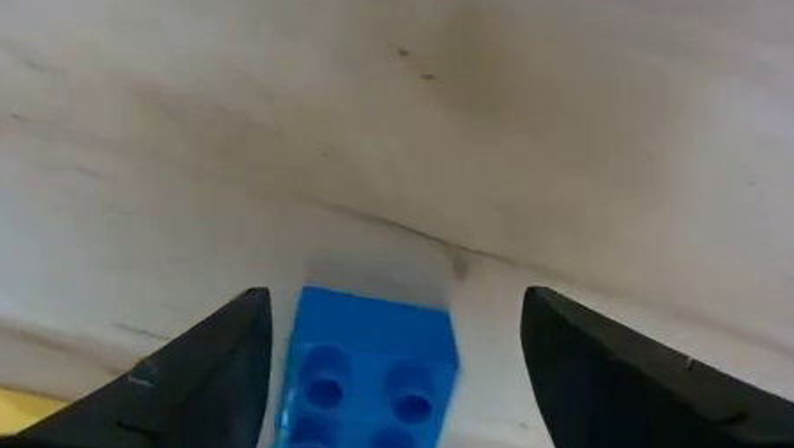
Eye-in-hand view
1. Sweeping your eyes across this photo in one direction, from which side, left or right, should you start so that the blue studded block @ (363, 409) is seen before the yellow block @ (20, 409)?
right
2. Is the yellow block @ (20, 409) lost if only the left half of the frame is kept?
no
